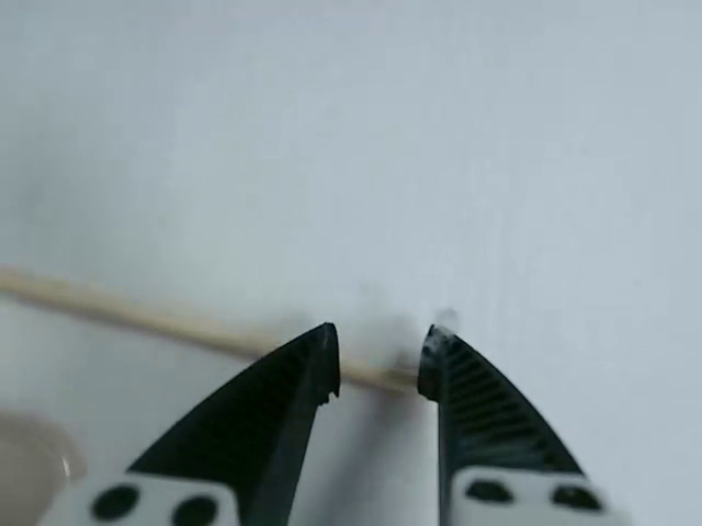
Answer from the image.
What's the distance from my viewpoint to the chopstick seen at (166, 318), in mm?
152 millimeters
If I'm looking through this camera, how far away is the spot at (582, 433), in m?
0.154 meters
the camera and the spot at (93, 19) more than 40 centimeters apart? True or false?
false
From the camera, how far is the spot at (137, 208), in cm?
16.1 centimeters
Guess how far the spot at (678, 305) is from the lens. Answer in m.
0.169 meters
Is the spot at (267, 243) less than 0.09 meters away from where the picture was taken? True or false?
false
